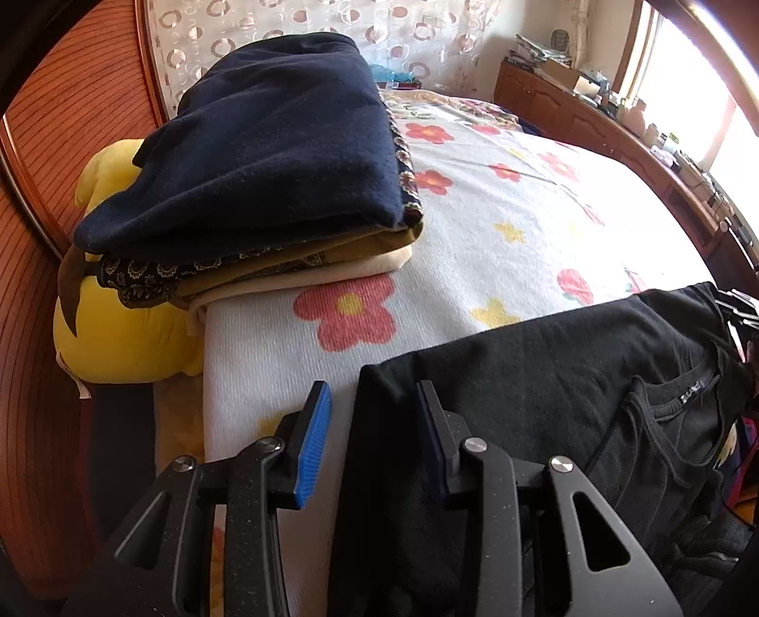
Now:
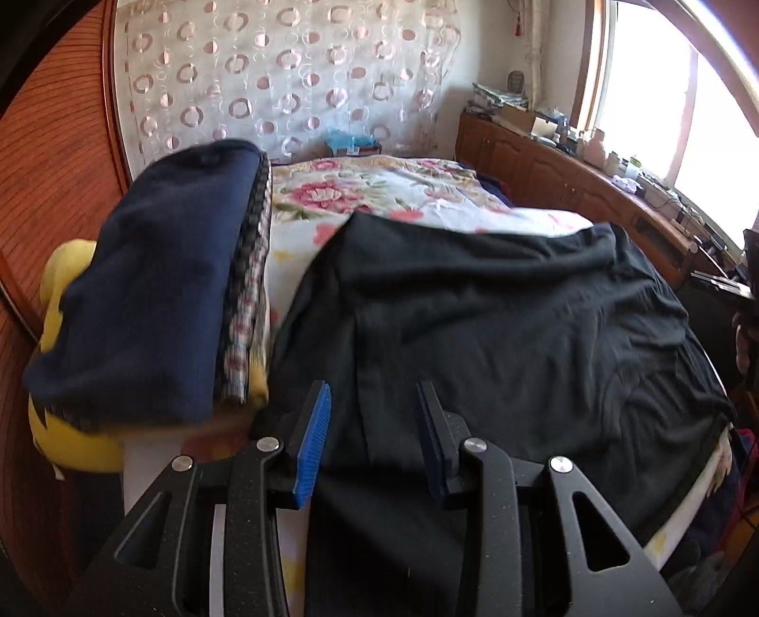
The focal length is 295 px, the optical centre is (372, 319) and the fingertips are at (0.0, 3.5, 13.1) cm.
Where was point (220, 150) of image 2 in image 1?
[320, 41]
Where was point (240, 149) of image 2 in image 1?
[341, 42]
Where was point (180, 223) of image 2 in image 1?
[327, 66]
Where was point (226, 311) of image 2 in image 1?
[393, 140]
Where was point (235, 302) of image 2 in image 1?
[397, 142]
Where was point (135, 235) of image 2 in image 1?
[264, 78]
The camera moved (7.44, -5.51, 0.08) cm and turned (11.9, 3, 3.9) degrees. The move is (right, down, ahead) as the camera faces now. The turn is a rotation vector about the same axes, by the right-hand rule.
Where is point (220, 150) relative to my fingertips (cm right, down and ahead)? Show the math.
Match in image 1: (320, 41)
Lens distortion: too large to triangulate
Depth ~ 22.6 cm
Right of the camera ~ -14.9 cm
Down from the camera ~ -16.6 cm
From the fingertips = (right, down, depth) - fingertips = (-14.9, -16.6, 22.6) - (0.0, 3.5, 13.1) = (-14.9, -20.1, 9.5) cm
Between the fingers? no
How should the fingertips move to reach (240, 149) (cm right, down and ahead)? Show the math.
Match in image 1: (341, 42)
Lens distortion: too large to triangulate
Depth ~ 23.5 cm
Right of the camera ~ -13.1 cm
Down from the camera ~ -16.8 cm
From the fingertips = (right, down, depth) - fingertips = (-13.1, -16.8, 23.5) - (0.0, 3.5, 13.1) = (-13.1, -20.3, 10.4) cm
Between the fingers? no
